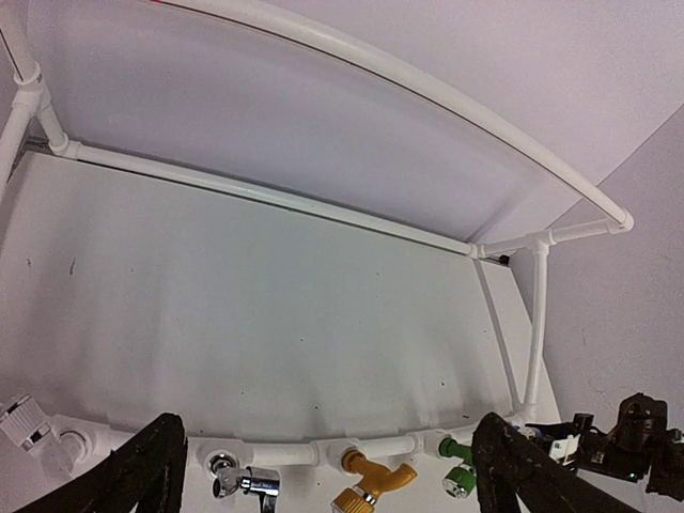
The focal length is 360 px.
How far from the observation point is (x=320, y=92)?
49.5 cm

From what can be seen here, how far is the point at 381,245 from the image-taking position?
2.277ft

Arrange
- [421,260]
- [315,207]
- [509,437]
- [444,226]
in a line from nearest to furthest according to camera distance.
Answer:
1. [509,437]
2. [315,207]
3. [421,260]
4. [444,226]

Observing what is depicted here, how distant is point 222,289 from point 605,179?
0.854 metres

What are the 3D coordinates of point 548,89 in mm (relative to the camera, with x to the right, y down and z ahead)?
(364, -271, 499)

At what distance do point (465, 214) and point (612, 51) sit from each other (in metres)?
0.457

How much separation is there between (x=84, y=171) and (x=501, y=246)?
814 millimetres

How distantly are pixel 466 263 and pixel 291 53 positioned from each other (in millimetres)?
595

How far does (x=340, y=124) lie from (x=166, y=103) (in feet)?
0.887

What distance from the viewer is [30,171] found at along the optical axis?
416mm

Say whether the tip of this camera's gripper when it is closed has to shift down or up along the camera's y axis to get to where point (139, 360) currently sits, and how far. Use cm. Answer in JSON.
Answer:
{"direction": "down", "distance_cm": 7.8}

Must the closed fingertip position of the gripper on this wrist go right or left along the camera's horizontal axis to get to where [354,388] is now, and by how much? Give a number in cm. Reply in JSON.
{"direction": "right", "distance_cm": 3.0}

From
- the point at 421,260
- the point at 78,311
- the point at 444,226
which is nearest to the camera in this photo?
the point at 78,311

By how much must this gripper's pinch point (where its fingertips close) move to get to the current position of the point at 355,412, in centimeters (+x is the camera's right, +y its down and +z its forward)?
(3.1, 17.1, 37.4)

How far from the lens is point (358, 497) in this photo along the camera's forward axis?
294 mm

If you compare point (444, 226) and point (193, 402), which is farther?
point (444, 226)

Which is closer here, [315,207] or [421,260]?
[315,207]

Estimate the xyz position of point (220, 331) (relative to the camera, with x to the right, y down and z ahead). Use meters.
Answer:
(-0.145, 0.106, 0.447)

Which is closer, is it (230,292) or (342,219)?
(230,292)

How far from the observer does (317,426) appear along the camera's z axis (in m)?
0.430

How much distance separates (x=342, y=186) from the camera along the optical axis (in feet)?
2.154

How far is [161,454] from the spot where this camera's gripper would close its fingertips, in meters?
0.048

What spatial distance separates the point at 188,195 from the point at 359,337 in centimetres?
34.9

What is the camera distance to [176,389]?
1.233 feet

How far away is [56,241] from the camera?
15.42 inches

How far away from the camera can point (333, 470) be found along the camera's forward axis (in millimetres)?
402

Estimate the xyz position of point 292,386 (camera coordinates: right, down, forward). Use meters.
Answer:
(-0.053, 0.177, 0.450)
